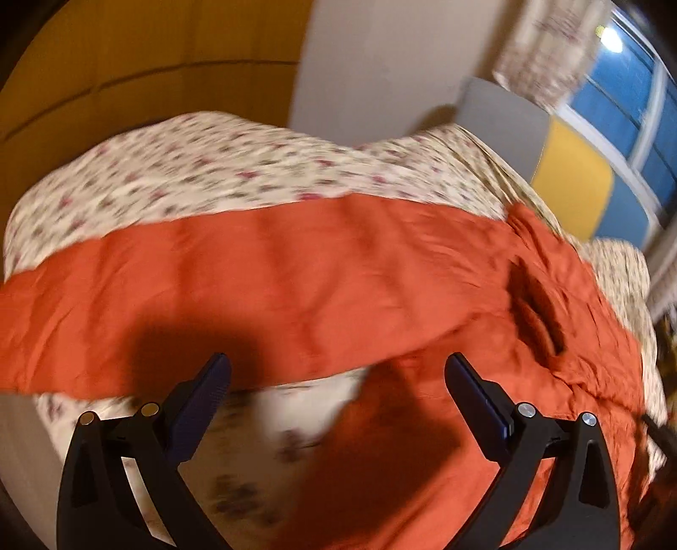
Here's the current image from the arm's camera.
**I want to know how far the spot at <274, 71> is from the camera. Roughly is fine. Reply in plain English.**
The distance between the lens and the spot at <274, 71> is 104 cm.

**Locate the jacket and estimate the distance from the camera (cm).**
<296, 289>, 17 cm

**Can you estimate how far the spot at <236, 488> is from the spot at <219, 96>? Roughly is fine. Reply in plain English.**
The spot at <219, 96> and the spot at <236, 488> are 132 cm apart.

